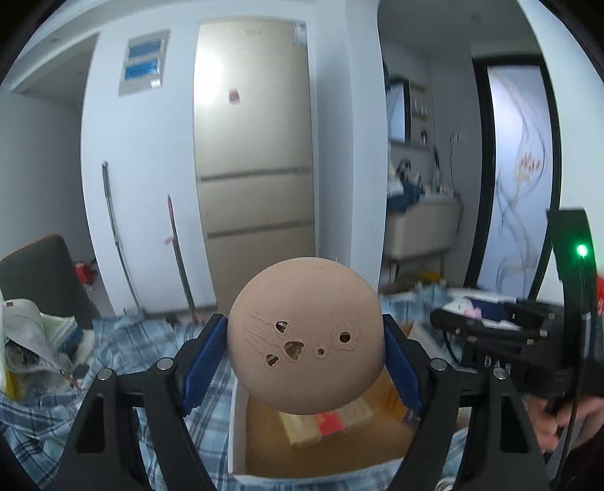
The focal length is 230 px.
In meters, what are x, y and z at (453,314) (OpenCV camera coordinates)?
(0.121, 0.048, 0.152)

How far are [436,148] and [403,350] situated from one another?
2.33m

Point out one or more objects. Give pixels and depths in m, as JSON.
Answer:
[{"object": "open cardboard box", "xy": [242, 446], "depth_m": 0.157}, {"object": "tall fridge", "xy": [253, 170], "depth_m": 0.926}]

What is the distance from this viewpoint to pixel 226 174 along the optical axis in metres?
0.90

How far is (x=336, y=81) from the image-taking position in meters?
1.09

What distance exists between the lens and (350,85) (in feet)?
3.26

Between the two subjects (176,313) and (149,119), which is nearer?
(149,119)

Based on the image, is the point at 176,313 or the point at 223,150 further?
the point at 176,313

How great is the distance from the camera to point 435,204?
1.38m

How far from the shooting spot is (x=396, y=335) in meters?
0.09

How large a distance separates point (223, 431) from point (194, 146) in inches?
37.81

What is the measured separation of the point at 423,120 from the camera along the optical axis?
1.63 meters

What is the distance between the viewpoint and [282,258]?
3.615ft

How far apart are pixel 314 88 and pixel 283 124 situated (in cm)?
76.6

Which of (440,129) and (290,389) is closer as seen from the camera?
(290,389)

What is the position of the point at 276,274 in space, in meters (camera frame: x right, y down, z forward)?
(-0.013, 0.010, 0.119)

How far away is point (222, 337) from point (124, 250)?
1635 millimetres

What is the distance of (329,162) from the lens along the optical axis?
4.562ft
